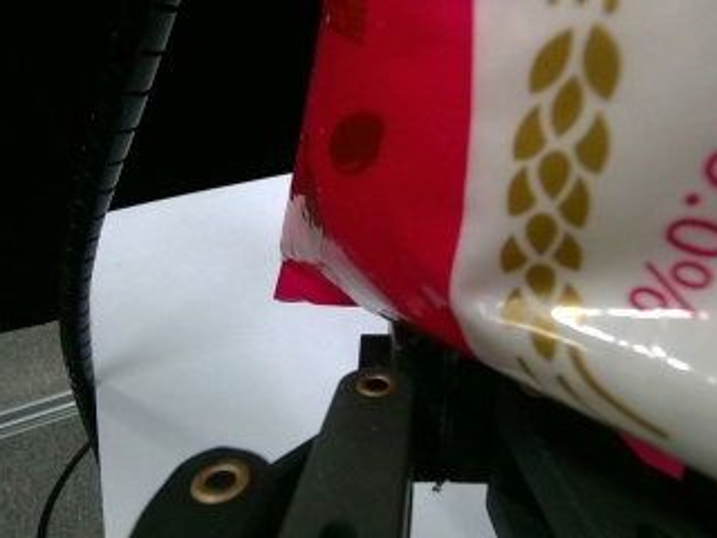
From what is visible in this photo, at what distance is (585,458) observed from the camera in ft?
0.19

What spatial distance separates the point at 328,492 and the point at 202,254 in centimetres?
30.5

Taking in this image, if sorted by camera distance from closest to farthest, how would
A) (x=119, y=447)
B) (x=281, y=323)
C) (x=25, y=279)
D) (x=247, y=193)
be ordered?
(x=119, y=447) < (x=281, y=323) < (x=247, y=193) < (x=25, y=279)

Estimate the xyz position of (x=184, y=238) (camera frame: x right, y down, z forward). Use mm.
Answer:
(-124, -22, 356)

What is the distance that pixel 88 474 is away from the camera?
36.84 inches

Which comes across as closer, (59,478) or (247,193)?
(247,193)

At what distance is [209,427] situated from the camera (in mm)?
219

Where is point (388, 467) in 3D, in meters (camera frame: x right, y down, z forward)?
(0.004, 0.023, 0.056)

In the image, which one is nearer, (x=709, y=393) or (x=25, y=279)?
(x=709, y=393)

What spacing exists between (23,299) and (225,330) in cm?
85.2

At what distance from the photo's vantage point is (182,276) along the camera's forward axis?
0.32 metres

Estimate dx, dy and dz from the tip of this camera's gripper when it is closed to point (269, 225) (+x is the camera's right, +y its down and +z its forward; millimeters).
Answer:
(-79, -39, 255)

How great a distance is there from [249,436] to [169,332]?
0.298ft

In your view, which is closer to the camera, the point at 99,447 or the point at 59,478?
the point at 99,447

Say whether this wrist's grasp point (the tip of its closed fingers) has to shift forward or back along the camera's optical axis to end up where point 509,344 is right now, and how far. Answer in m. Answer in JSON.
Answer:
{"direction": "back", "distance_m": 0.057}

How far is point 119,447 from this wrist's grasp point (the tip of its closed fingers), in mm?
170

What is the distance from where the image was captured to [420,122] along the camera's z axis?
2.56 inches

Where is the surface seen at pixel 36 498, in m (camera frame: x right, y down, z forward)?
(-0.580, 0.415, 0.901)

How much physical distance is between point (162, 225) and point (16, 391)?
1.01m

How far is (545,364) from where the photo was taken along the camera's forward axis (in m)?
0.05

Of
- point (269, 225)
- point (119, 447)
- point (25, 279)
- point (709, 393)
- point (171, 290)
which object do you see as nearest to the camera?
point (709, 393)

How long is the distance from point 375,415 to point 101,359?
23.8 cm

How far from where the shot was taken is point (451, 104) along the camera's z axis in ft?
0.18

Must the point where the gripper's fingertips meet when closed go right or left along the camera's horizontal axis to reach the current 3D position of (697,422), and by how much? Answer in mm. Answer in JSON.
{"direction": "right", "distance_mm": 18}

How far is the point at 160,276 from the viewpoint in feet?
1.05

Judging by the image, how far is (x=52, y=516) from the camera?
2.864ft

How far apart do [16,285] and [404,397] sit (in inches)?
40.92
